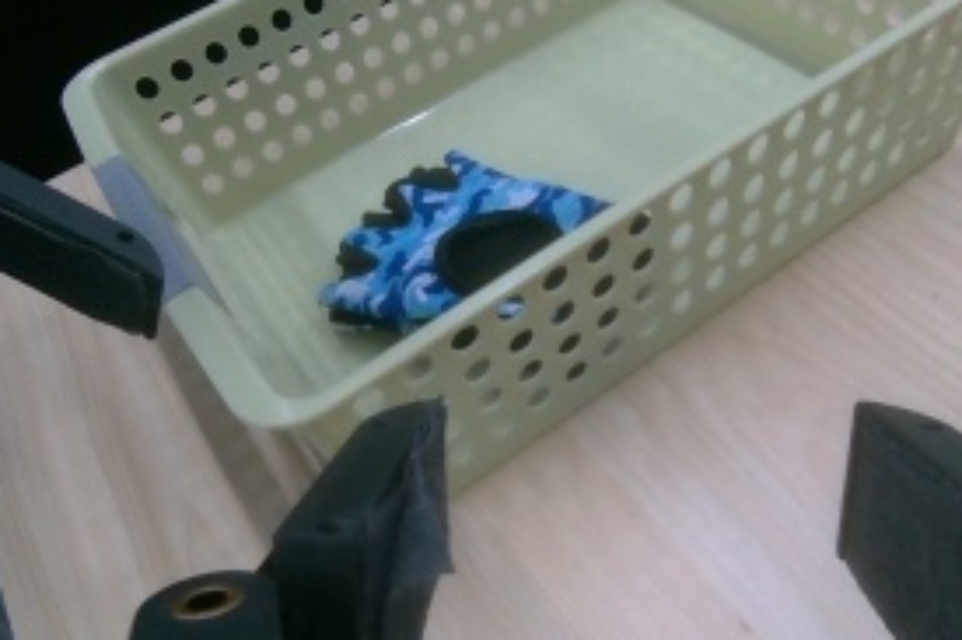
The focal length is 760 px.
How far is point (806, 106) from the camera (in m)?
0.220
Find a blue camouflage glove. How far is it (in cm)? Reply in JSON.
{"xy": [470, 218], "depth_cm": 28.7}
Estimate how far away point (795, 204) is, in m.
0.255
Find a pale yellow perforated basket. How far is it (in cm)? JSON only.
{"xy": [533, 61], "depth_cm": 38.3}
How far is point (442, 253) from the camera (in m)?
0.274
